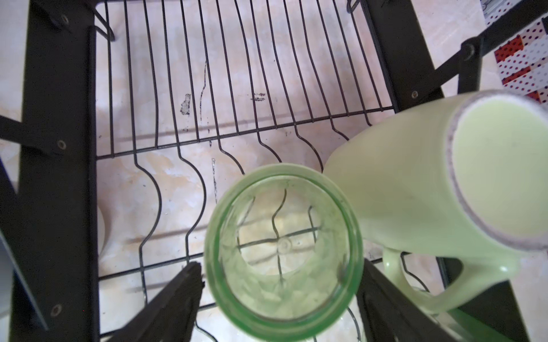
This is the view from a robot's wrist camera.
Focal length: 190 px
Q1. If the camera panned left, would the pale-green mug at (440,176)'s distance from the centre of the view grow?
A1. yes

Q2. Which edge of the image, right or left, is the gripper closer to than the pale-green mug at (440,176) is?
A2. left

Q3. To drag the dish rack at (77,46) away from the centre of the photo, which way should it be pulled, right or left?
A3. left

